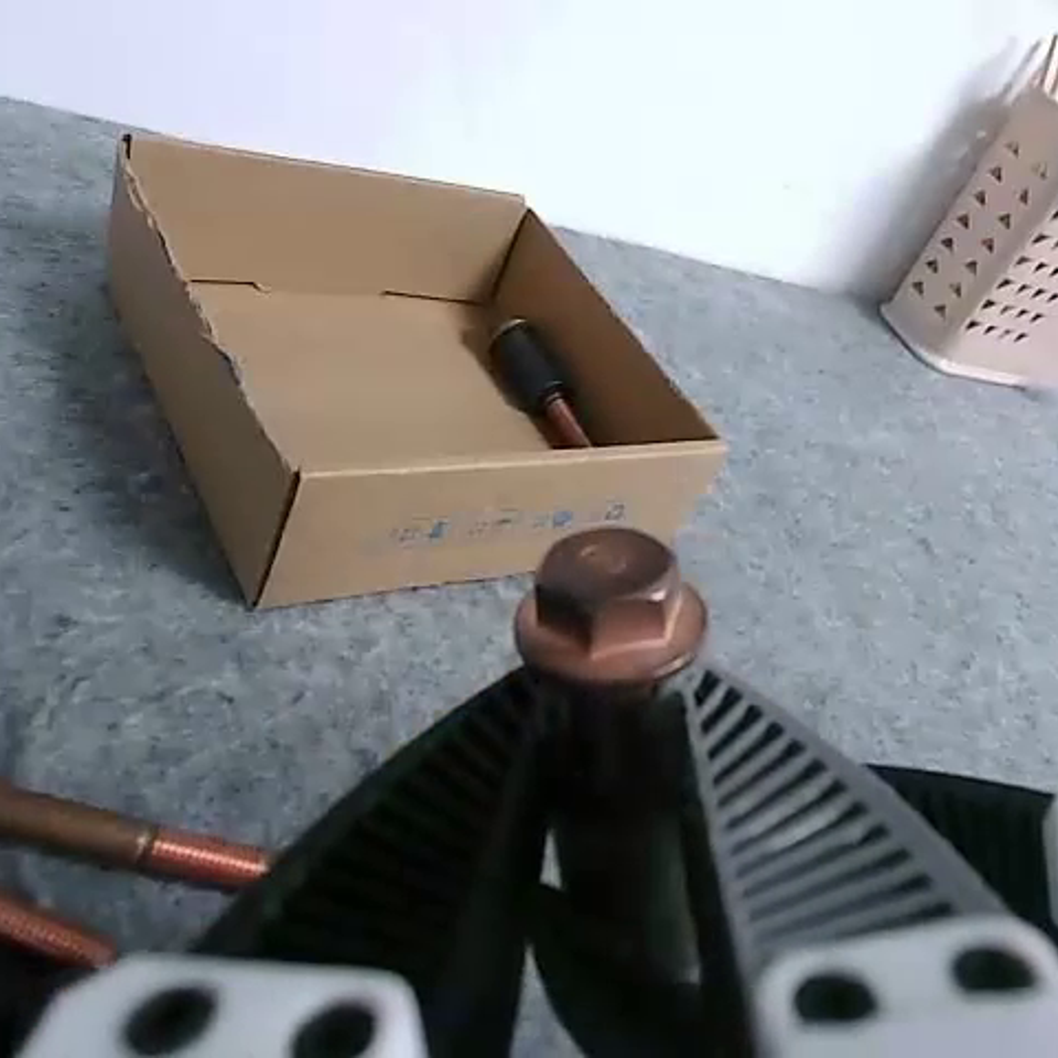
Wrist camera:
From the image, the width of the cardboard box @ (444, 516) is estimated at 6 in.
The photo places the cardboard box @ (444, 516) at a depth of 11 in.
